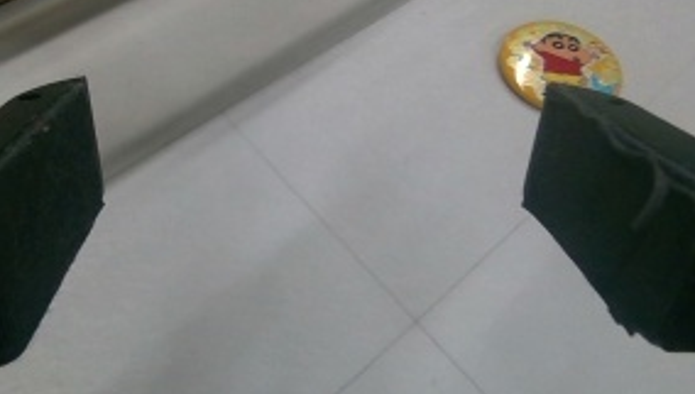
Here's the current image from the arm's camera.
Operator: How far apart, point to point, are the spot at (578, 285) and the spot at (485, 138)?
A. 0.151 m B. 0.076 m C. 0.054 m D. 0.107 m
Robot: C. 0.054 m
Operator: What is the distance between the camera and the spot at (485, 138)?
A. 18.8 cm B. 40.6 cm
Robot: A. 18.8 cm
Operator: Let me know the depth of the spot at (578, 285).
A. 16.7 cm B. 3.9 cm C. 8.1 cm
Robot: A. 16.7 cm
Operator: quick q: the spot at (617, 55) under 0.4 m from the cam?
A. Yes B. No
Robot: A. Yes
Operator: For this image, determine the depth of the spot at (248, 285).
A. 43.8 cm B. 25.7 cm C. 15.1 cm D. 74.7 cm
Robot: C. 15.1 cm
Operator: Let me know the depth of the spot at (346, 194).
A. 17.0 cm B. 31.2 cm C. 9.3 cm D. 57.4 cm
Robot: A. 17.0 cm
